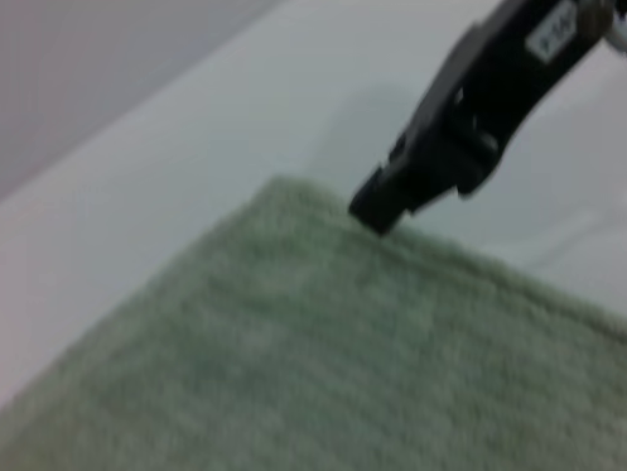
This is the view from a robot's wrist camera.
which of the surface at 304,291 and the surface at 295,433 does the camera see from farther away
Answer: The surface at 304,291
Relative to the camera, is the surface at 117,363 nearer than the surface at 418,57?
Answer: Yes
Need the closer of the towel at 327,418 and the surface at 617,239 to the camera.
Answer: The towel at 327,418
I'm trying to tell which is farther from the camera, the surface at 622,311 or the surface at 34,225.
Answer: The surface at 34,225
